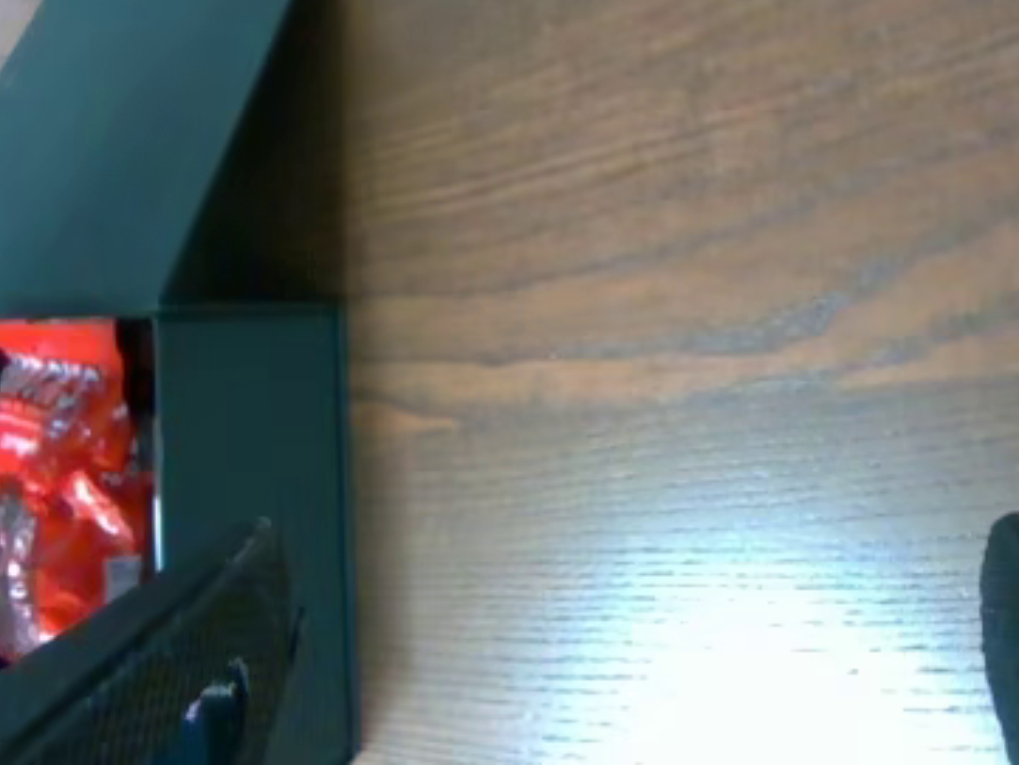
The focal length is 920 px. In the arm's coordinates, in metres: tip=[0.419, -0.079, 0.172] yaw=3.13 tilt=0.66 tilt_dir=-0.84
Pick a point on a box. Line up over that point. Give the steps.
Box: at (119, 190)
Where the gripper would land: (931, 405)
Error right in the image: about -0.276 m
Error up in the image: about 0.067 m
Image right, in the arm's axes = (cos(yaw), sin(yaw)) = (cos(3.13), sin(3.13)) = (-1.000, 0.012)
Image up, in the arm's axes = (-sin(yaw), cos(yaw)) = (-0.012, -1.000)
Move = error right * image right + error up * image up = -0.276 * (-1.000, 0.012) + 0.067 * (-0.012, -1.000) = (0.275, -0.070) m
New position = tip + move = (0.419, -0.079) + (0.275, -0.070) = (0.694, -0.149) m
Length of the move = sqrt(0.275^2 + (-0.070)^2) = 0.284 m
Lined up before moving (within 0.02 m)? 0.284 >= 0.02, so no
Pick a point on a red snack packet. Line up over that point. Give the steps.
Red snack packet: at (63, 481)
Where the gripper would land: (931, 405)
Error right in the image: about -0.331 m
Error up in the image: about -0.048 m
Image right, in the arm's axes = (cos(yaw), sin(yaw)) = (cos(3.13), sin(3.13)) = (-1.000, 0.012)
Image up, in the arm's axes = (-sin(yaw), cos(yaw)) = (-0.012, -1.000)
Move = error right * image right + error up * image up = -0.331 * (-1.000, 0.012) + (-0.048) * (-0.012, -1.000) = (0.332, 0.044) m
New position = tip + move = (0.419, -0.079) + (0.332, 0.044) = (0.751, -0.035) m
Length of the move = sqrt(0.332^2 + 0.044^2) = 0.335 m
Lined up before moving (within 0.02 m)? 0.335 >= 0.02, so no
